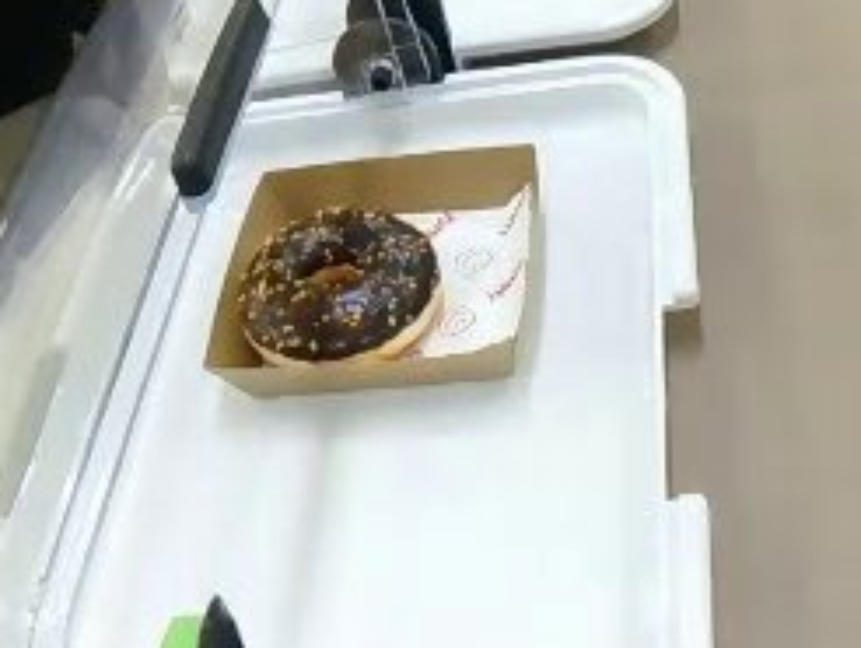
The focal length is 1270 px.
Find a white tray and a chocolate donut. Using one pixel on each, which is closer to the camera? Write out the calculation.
White tray: at (463, 572), depth ≈ 47.7 cm
Chocolate donut: at (341, 292), depth ≈ 56.6 cm
Depths: 47.7 < 56.6
Answer: white tray
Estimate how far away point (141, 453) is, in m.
0.556
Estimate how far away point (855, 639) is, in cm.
42.9
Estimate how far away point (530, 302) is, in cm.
55.8
